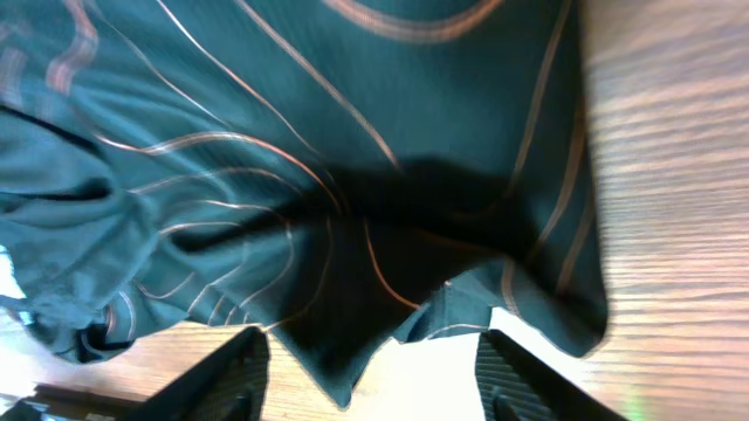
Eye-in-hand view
1. Are you pointing at the cloth at 295,167 closely enough that the miss is under 2 cm? Yes or no?
No.
2. How far in front of the tool tip does the cloth at 295,167 sit along the gripper's axis, ignoring sideways offset? Round it.
6 cm.
